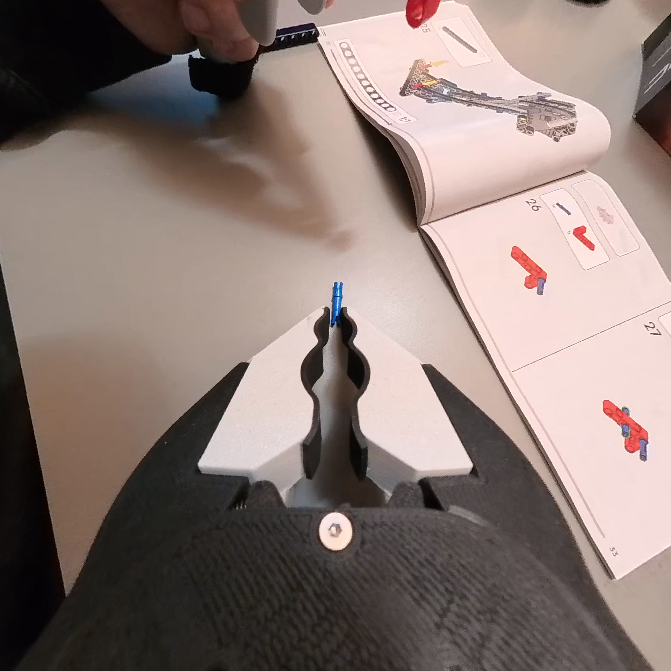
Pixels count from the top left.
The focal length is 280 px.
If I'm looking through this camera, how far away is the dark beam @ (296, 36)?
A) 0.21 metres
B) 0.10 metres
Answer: A)
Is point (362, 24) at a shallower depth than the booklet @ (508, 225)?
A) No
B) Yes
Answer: A)
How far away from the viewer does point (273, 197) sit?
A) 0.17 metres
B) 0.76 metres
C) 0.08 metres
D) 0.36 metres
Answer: A)
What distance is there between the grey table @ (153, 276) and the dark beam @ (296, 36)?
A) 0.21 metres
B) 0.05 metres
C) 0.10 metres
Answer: A)
